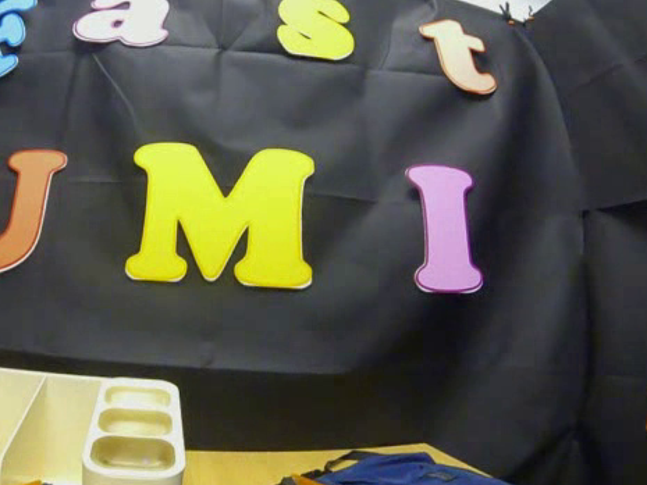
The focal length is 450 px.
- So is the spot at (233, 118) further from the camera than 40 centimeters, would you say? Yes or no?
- yes
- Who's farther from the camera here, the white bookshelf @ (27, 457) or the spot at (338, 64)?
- the spot at (338, 64)
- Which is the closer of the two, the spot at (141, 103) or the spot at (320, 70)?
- the spot at (141, 103)
